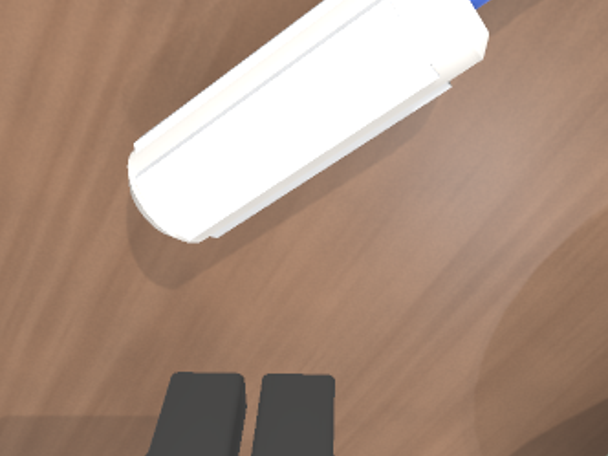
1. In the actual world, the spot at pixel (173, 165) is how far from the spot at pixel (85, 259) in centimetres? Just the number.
5.3
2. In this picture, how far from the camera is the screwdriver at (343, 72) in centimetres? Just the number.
10.4
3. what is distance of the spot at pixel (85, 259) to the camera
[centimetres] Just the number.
15.8
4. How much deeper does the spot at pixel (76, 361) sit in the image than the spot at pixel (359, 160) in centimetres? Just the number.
3.9
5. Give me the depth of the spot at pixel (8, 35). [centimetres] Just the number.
12.8
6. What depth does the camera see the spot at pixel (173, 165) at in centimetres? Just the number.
11.7
